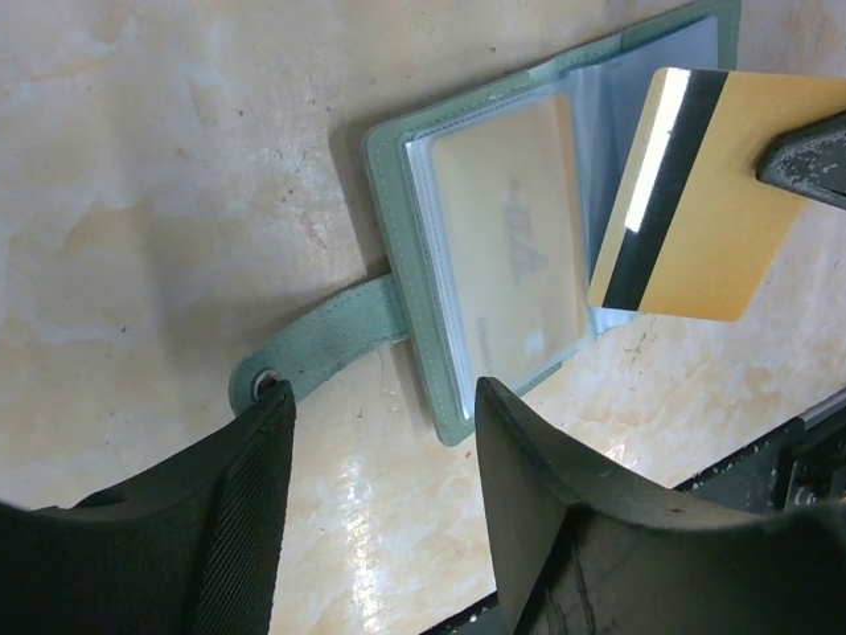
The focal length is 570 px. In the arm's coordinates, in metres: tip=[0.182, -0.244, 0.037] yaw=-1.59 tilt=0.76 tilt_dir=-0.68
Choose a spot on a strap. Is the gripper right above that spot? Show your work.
Strap: at (353, 324)
Where the gripper would land: (349, 363)
Offset right in the image: about 0.002 m
Offset up in the image: about 0.011 m
Image right, in the arm's axes = (cos(yaw), sin(yaw)) = (cos(-1.59), sin(-1.59)) = (-0.019, -1.000)
Image up, in the arm's axes = (-sin(yaw), cos(yaw)) = (1.000, -0.019)
Move = offset right * image right + offset up * image up = 0.002 * (-0.019, -1.000) + 0.011 * (1.000, -0.019) = (0.011, -0.002) m
Goal = tip + move = (0.182, -0.244) + (0.011, -0.002) = (0.193, -0.246) m
Distance to move = sqrt(0.011^2 + (-0.002)^2) = 0.011 m
Lined up (within 0.02 m)? 0.011 < 0.02, so yes
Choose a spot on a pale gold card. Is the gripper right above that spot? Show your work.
Pale gold card: at (505, 175)
Where the gripper would land: (349, 363)
Offset right in the image: about 0.046 m
Offset up in the image: about 0.053 m
Image right, in the arm's axes = (cos(yaw), sin(yaw)) = (cos(-1.59), sin(-1.59)) = (-0.019, -1.000)
Image up, in the arm's axes = (-sin(yaw), cos(yaw)) = (1.000, -0.019)
Move = offset right * image right + offset up * image up = 0.046 * (-0.019, -1.000) + 0.053 * (1.000, -0.019) = (0.052, -0.047) m
Goal = tip + move = (0.182, -0.244) + (0.052, -0.047) = (0.234, -0.291) m
Distance to move = sqrt(0.052^2 + (-0.047)^2) = 0.070 m
Lined up (within 0.02 m)? 0.070 >= 0.02, so no
